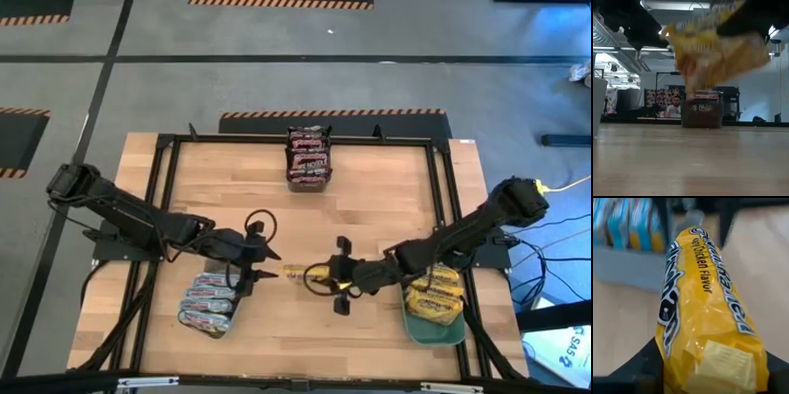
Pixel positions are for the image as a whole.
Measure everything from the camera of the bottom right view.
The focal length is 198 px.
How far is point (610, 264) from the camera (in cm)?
31.5
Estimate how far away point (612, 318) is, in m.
0.306
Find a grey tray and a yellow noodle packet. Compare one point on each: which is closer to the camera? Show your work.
Grey tray: at (620, 267), depth ≈ 31.3 cm
Yellow noodle packet: at (710, 330), depth ≈ 6.4 cm
Comparison: 6.4 < 31.3
Answer: yellow noodle packet
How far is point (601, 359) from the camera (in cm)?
26.4
